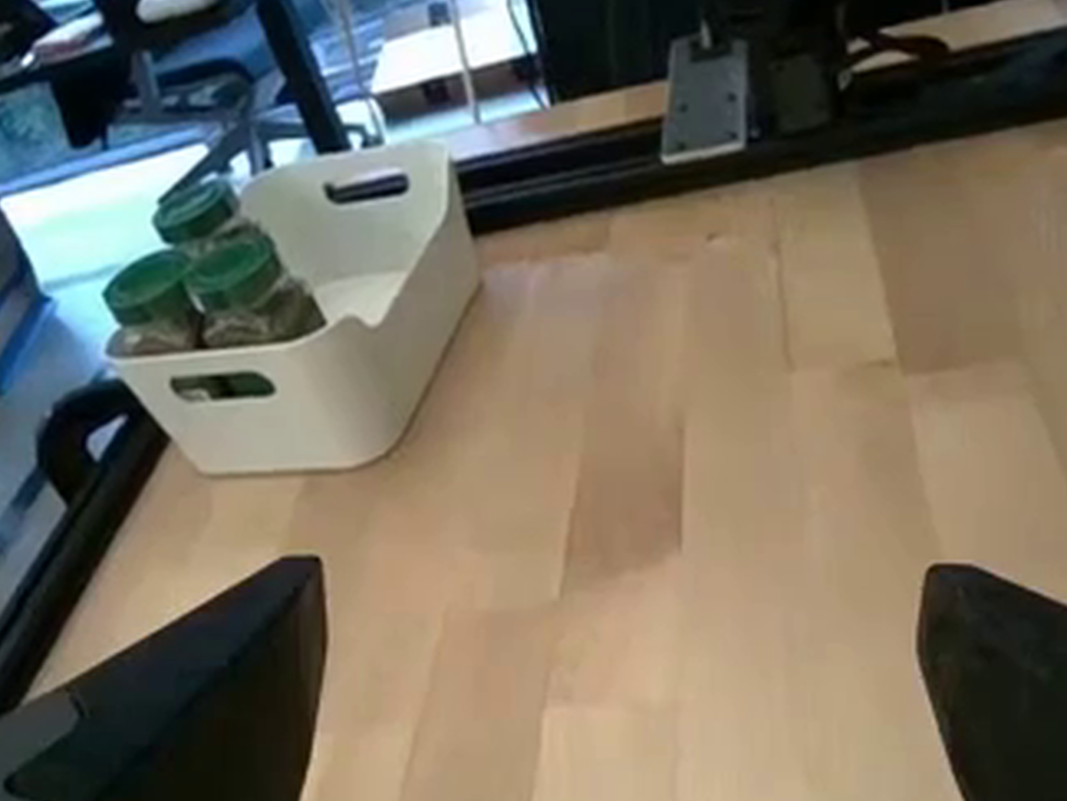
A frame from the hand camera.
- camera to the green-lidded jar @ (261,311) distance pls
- about 483 millimetres
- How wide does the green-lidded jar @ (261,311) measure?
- about 46 millimetres
